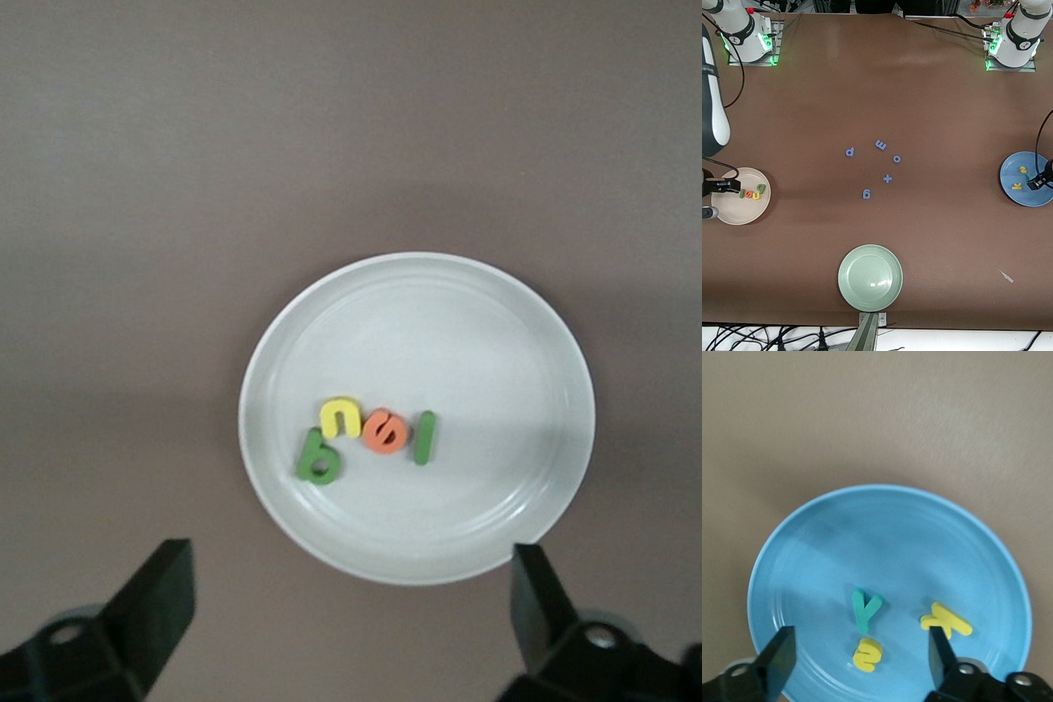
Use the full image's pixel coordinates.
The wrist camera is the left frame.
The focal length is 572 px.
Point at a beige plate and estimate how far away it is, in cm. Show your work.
Position in the image: (480, 364)
Endpoints: (239, 419), (595, 419)
Size in the image = 595 − 239 = 356 px
Actual size ≈ 19.7 cm
Depth = focal length × actual size ÷ size in the image = 572 × 19.7 ÷ 356 = 31.7 cm
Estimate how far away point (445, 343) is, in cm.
32.7
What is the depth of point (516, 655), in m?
0.379
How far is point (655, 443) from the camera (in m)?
0.343
